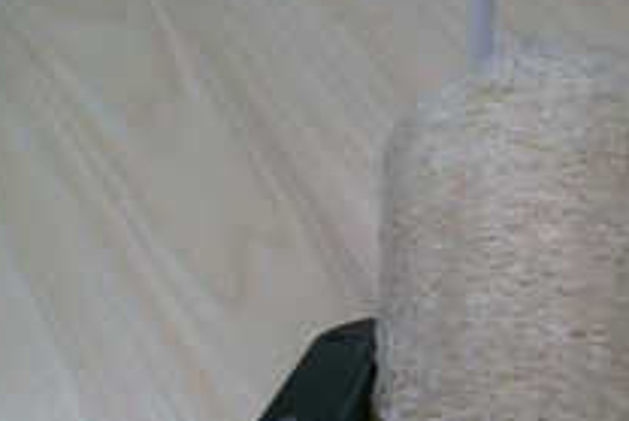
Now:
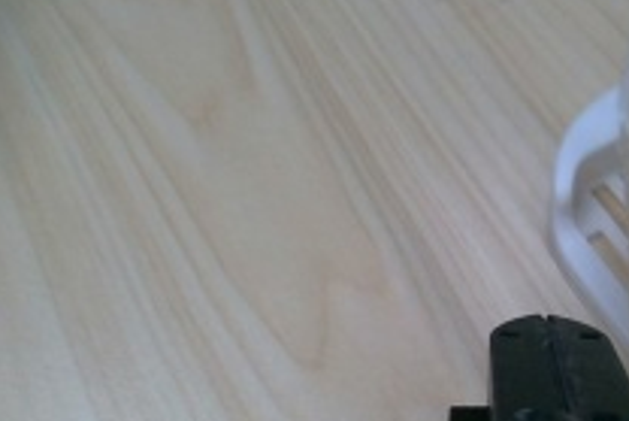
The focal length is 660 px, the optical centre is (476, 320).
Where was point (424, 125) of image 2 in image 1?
[322, 118]
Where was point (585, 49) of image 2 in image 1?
[452, 55]
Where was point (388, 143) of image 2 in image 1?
[293, 133]
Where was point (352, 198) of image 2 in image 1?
[263, 176]
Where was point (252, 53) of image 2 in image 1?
[180, 63]
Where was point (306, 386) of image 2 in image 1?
[228, 319]
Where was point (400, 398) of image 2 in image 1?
[302, 325]
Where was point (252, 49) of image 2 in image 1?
[180, 61]
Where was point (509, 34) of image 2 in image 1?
[392, 45]
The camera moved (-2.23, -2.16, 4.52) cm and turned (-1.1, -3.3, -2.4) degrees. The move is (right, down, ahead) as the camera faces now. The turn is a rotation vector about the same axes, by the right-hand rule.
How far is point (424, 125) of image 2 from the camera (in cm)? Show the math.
Same point in image 1: (322, 118)
Lens distortion: small
Corrected for the turn = (322, 118) rotated by (1.1, 3.3, 2.4) degrees = (370, 101)
Parallax in x = 370 − 424 = -54 px
Pixels from centre = 370 − 476 = -106 px
Depth = (focal length × move right − pixels from centre × move ahead) ÷ parallax = (660 × (-2.23) − (-106) × 4.52) ÷ (-54) = (-1471.8 − (-479.12)) ÷ (-54) = -992.68 ÷ (-54) = 18.4 cm
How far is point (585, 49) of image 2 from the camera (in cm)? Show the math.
Same point in image 1: (452, 55)
Lens distortion: small
Corrected for the turn = (452, 55) rotated by (1.1, 3.3, 2.4) degrees = (501, 40)
Parallax in x = 501 − 585 = -84 px
Pixels from centre = 501 − 476 = 25 px
Depth = (focal length × move right − pixels from centre × move ahead) ÷ parallax = (660 × (-2.23) − 25 × 4.52) ÷ (-84) = (-1471.8 − 113) ÷ (-84) = -1584.8 ÷ (-84) = 18.9 cm
